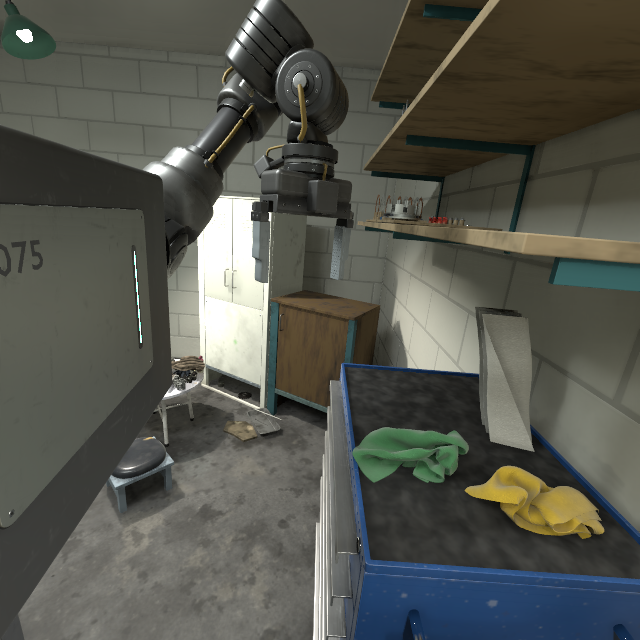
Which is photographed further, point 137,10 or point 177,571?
point 137,10

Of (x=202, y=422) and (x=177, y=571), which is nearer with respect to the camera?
(x=177, y=571)

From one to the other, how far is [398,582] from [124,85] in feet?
11.554

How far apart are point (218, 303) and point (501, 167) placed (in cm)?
200.4

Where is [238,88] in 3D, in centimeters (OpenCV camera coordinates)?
(-13.1, -37.1, 54.3)

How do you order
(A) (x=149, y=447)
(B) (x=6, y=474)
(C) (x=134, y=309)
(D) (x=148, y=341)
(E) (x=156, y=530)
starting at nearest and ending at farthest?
(B) (x=6, y=474), (C) (x=134, y=309), (D) (x=148, y=341), (E) (x=156, y=530), (A) (x=149, y=447)

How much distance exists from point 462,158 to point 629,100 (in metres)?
0.631

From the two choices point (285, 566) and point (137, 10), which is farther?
point (137, 10)

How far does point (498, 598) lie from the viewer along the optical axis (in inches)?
18.87

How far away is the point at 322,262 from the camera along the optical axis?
9.973 ft

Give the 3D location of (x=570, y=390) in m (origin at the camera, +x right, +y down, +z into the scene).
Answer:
(0.556, 0.157, 0.752)

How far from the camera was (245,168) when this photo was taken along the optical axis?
2.825 metres

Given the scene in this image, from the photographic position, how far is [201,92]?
267.0cm

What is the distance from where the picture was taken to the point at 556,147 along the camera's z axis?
0.865m

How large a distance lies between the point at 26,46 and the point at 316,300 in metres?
1.992

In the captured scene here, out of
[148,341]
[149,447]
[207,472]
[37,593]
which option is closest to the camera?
[148,341]

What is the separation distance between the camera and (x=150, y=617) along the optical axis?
1216mm

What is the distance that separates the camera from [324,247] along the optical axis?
3.002 m

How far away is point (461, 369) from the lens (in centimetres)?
131.3

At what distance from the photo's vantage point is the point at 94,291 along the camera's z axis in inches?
10.00

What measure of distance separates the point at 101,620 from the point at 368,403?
1267 mm

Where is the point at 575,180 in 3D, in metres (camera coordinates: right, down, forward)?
(0.595, -0.325, 0.788)

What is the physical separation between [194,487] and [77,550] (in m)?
0.521
